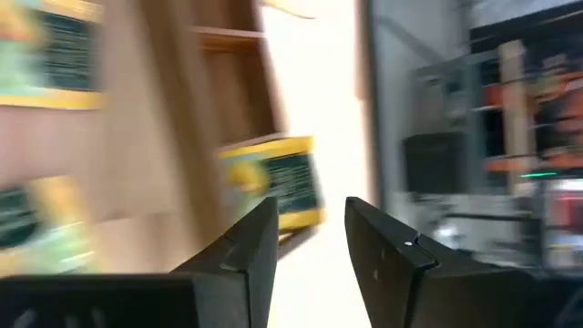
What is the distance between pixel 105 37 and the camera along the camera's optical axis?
0.19 metres

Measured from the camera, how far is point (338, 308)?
37.0cm

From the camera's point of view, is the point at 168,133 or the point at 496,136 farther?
the point at 496,136

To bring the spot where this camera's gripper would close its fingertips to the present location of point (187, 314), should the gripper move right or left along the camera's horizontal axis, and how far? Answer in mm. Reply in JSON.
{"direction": "left", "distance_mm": 23}

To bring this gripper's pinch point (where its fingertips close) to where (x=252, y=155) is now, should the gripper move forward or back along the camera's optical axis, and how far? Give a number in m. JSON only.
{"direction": "forward", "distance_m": 0.111}

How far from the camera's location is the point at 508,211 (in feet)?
8.16

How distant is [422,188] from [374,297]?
8.497ft

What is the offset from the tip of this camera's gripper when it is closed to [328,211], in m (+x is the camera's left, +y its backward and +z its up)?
(-0.036, -0.254, -0.041)

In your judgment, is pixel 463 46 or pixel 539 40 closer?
pixel 539 40

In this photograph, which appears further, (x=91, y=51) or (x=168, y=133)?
(x=168, y=133)

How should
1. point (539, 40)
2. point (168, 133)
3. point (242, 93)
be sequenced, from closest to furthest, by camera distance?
point (168, 133), point (242, 93), point (539, 40)

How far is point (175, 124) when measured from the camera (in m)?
0.22

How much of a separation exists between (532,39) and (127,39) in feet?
13.07

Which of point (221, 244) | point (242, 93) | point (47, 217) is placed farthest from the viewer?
point (242, 93)

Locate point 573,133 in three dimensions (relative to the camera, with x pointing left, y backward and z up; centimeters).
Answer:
(-236.7, -245.3, 24.6)

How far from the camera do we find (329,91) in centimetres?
37.6

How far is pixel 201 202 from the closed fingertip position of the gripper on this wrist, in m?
0.12

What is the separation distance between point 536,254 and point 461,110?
51.58 inches

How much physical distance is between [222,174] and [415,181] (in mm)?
2510

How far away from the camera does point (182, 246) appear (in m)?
0.22

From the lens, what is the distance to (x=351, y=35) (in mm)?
420

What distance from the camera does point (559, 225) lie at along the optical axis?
7.751 feet

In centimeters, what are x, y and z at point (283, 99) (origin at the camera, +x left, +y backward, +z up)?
(0.7, -31.1, 6.6)

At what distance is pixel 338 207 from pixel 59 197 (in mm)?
290

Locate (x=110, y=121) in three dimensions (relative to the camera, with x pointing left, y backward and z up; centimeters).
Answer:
(11.4, -18.7, 2.6)

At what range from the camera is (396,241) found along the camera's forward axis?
0.07 m

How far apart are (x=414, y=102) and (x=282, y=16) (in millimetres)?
2665
